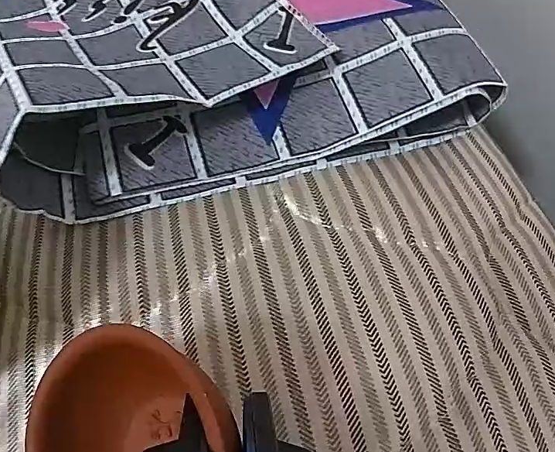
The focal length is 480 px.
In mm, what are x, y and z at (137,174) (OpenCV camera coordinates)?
(-61, -23, 203)

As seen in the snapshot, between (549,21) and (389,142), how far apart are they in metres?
0.20

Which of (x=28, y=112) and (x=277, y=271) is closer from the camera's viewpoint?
(x=28, y=112)

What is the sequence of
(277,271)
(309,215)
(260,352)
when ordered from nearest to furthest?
(260,352) → (277,271) → (309,215)

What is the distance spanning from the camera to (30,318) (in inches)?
6.62

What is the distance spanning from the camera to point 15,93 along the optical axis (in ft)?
0.53

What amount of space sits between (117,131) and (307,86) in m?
0.09

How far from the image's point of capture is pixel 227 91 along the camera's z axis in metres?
0.20

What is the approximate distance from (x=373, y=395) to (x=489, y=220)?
10.1cm

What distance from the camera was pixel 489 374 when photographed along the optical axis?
5.99 inches

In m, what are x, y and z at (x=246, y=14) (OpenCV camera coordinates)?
(-0.014, -0.113, 0.236)

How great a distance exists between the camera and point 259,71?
0.21 m

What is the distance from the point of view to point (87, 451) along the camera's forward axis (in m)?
0.11

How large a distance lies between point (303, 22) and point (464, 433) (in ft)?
0.66

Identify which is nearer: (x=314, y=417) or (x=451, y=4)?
(x=314, y=417)

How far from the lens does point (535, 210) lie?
0.682 ft

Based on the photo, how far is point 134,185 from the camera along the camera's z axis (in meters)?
0.20

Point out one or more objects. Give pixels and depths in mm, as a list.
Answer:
- orange-brown saucer [110, 416]: 116 mm
- folded grey checked cloth [241, 76]: 213 mm
